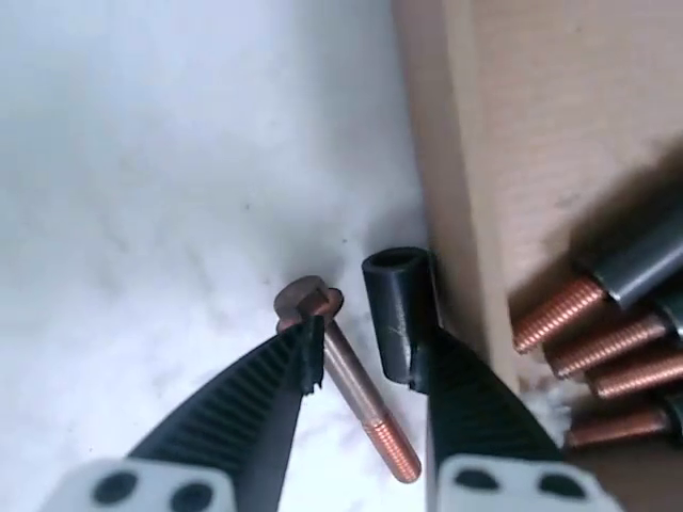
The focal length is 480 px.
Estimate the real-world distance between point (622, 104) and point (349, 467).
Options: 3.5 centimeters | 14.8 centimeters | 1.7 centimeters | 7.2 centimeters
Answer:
14.8 centimeters
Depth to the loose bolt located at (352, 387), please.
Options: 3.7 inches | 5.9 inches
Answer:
5.9 inches
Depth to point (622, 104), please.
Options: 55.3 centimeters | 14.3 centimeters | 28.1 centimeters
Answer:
14.3 centimeters
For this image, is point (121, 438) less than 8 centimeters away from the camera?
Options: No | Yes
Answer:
No
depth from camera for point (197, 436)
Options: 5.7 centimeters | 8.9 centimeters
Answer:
8.9 centimeters
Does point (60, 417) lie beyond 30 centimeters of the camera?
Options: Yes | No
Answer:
No
